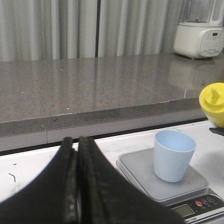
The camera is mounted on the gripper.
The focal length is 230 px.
- I want to know how far the white appliance near column 200, row 35 is from the camera. I need it in centimeters. Format: JSON
- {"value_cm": 114.9}
- If you measured the cup near column 172, row 156 with a tape, what would you get along its longest side in centimeters? Format: JSON
- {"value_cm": 10.3}
